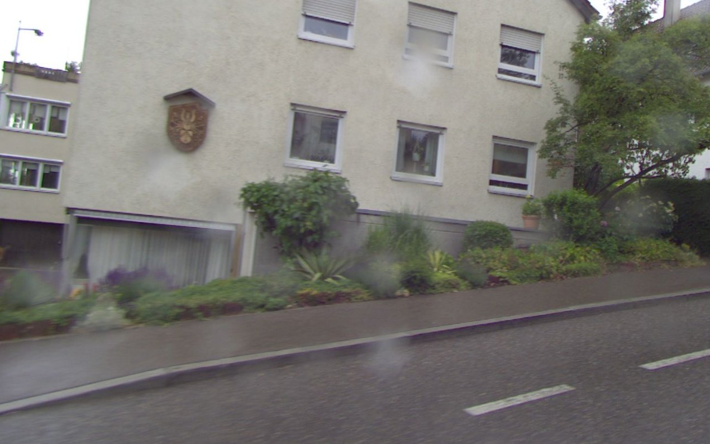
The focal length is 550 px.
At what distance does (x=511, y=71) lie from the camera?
509 inches

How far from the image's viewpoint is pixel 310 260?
7394mm

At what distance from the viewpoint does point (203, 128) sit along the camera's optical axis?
11090mm

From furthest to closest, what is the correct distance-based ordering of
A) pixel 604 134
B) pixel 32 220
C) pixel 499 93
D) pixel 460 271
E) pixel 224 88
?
1. pixel 32 220
2. pixel 499 93
3. pixel 224 88
4. pixel 604 134
5. pixel 460 271

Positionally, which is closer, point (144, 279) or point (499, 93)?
point (144, 279)

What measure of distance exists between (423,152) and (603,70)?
14.1 feet

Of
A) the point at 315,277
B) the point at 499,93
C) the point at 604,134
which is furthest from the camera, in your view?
the point at 499,93

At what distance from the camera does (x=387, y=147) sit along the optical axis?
12.1 meters

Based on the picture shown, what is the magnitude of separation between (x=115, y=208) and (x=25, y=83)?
64.4 feet

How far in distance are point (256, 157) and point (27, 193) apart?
1990 cm

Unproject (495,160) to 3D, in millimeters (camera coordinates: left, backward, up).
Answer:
(-3806, -14638, 1597)

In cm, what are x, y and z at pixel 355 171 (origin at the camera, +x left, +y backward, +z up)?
(-1, -1194, 106)

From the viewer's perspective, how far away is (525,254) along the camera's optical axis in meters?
8.23

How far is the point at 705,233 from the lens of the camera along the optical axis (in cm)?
1150

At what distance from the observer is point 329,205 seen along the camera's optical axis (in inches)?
338

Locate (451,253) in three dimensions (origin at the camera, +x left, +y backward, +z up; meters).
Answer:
(-1.66, -9.36, -0.51)

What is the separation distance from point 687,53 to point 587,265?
450 centimetres

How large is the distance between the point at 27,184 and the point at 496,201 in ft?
75.1

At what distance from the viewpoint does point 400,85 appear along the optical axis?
12.1 meters

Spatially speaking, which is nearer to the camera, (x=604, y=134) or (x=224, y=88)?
(x=604, y=134)

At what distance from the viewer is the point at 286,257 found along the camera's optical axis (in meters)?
7.78

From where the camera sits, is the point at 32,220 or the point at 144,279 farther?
the point at 32,220

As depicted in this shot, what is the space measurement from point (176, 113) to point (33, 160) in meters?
19.6
